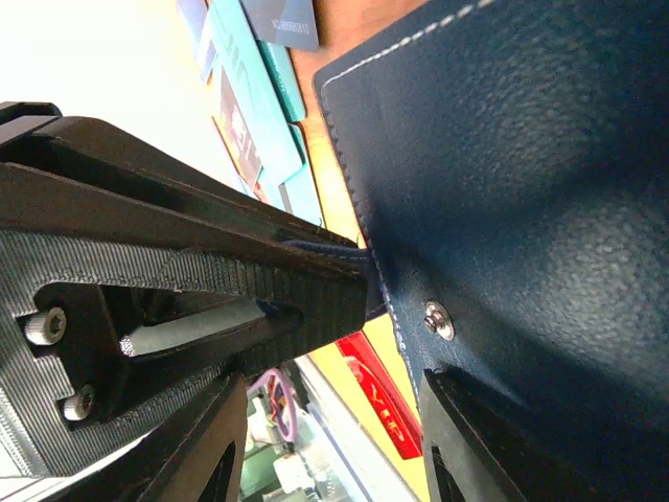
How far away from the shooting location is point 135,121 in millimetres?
649

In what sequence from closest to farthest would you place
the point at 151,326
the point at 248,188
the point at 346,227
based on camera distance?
the point at 151,326 → the point at 346,227 → the point at 248,188

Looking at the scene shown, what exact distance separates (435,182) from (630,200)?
0.099ft

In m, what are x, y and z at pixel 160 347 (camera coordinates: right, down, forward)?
(-0.049, 0.029, 0.118)

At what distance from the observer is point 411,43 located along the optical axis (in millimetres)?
62

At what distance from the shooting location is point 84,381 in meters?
0.09

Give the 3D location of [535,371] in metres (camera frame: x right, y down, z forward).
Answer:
(0.032, 0.020, 0.065)

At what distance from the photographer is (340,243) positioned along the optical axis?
0.332 feet

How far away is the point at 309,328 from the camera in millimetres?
95

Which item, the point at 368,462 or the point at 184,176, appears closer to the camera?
the point at 184,176

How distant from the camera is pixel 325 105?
9.0cm

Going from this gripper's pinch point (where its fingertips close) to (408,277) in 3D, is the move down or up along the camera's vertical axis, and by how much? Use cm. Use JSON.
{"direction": "up", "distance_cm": 2.7}

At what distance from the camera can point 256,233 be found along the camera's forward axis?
0.322 feet

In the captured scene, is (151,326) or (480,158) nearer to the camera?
(480,158)

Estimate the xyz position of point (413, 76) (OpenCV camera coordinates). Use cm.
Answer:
(1.3, -2.7, 6.4)

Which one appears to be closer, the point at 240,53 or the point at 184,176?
the point at 184,176

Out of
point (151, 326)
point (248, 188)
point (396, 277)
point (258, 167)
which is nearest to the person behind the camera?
point (396, 277)

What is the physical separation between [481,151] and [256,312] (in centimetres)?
7.3

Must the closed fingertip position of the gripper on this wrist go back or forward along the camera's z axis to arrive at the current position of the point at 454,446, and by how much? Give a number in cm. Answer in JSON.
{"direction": "back", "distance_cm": 2.0}

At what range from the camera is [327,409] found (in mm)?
355

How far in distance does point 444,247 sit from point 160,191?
6.3 centimetres

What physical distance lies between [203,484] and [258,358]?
0.093 ft

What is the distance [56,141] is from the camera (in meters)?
0.09

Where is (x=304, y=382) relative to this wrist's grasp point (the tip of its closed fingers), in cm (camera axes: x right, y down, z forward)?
(-2.7, 9.8, 31.0)

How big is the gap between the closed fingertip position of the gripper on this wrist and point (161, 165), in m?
0.07

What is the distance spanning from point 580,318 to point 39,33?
0.74m

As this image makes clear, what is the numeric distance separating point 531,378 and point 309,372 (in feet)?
1.03
